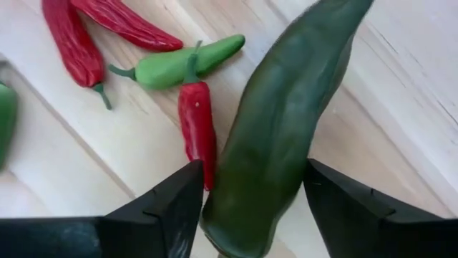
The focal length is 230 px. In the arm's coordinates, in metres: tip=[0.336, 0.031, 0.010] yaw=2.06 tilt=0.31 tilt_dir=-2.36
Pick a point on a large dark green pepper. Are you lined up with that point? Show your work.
Large dark green pepper: at (275, 136)
Spot straight below the gripper: (255, 169)
Gap right in the picture ~ 0.008 m
Gap up in the picture ~ 0.017 m
Picture right, in the arm's axes = (cos(yaw), sin(yaw)) = (cos(2.06), sin(2.06)) = (-0.470, 0.883)
Picture up, in the arm's axes = (-sin(yaw), cos(yaw)) = (-0.883, -0.470)
Move = gap right * picture right + gap up * picture up = 0.008 * (-0.470, 0.883) + 0.017 * (-0.883, -0.470) = (-0.019, -0.001) m
New position = tip + move = (0.336, 0.031) + (-0.019, -0.001) = (0.317, 0.030) m
Length of the move = sqrt((-0.019)**2 + (-0.001)**2) = 0.019 m
Lined up (within 0.02 m)? 0.019 < 0.02, so yes
